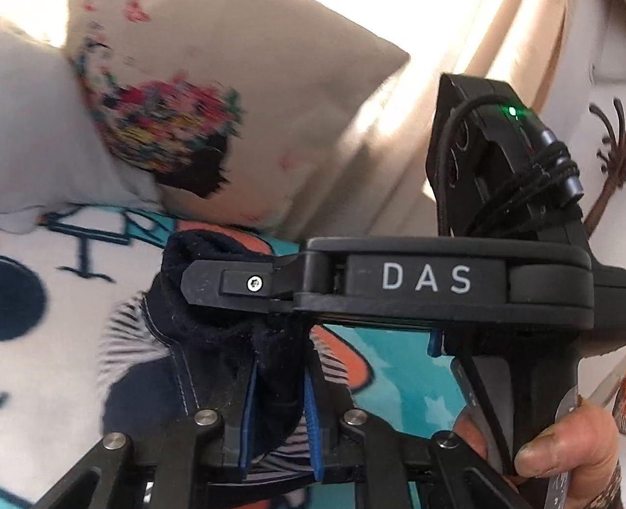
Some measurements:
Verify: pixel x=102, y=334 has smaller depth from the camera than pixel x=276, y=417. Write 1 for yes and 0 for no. 0
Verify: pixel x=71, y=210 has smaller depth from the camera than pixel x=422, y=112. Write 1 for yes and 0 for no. 1
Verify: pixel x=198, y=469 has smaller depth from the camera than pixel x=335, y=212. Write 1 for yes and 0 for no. 1
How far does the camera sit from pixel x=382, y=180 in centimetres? 50 cm.
